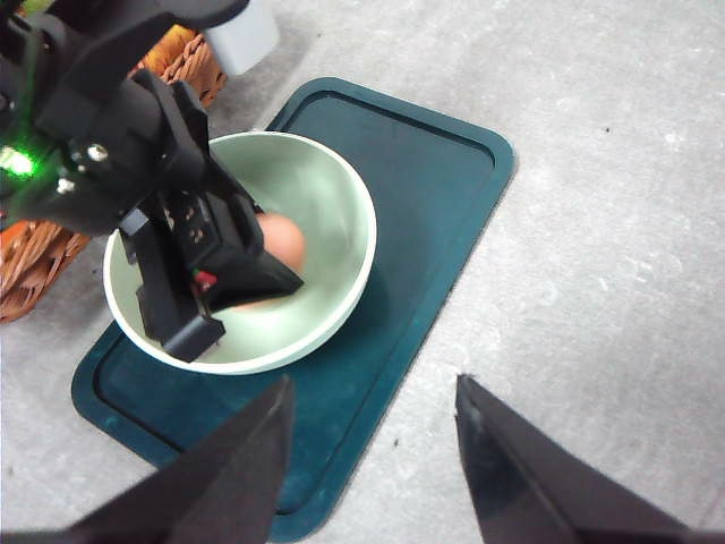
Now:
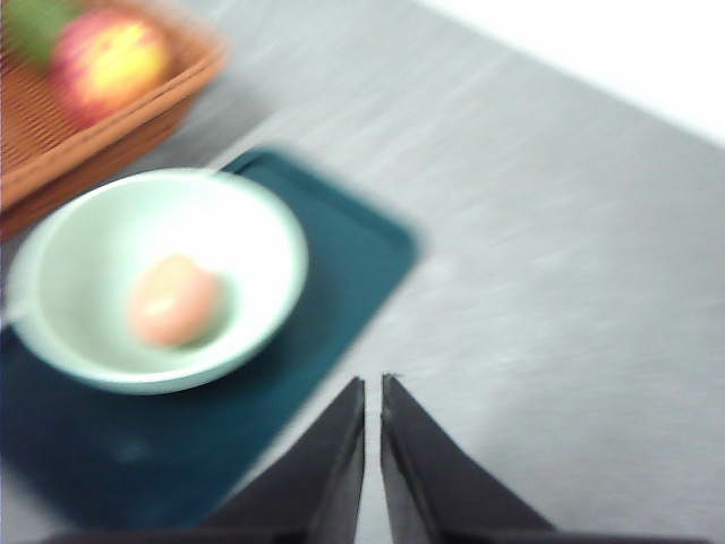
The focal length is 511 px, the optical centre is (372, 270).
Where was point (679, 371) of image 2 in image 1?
out of view
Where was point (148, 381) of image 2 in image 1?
[250, 367]
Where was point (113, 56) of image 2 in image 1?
hidden
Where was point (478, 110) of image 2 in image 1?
out of view
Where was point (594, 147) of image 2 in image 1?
out of view
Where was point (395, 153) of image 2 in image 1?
[469, 43]
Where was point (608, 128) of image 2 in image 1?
out of view
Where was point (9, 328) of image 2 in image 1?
[119, 321]
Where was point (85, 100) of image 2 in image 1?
hidden
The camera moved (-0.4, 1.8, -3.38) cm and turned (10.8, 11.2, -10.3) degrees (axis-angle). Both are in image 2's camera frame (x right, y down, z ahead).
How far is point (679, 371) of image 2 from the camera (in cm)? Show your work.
Match in image 1: out of view, so can't triangulate
Depth by eye ≈ 35.3 cm
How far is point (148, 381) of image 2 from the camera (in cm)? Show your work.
Match in image 1: (250, 367)
Lens distortion: small
With the camera's turn undone = (250, 367) rotated by (-10.8, -11.2, 10.3) degrees = (100, 446)
Disparity in y = 446 - 381 = 65 px
Pixels from centre = 446 - 270 = 176 px
Depth = (focal length × move down - pixels from centre × move ahead) / disparity = (511 × 1.8 - 176 × (-3.38)) / 65 = (919.8 - (-594.88)) / 65 = 1514.68 / 65 = 23.3 cm
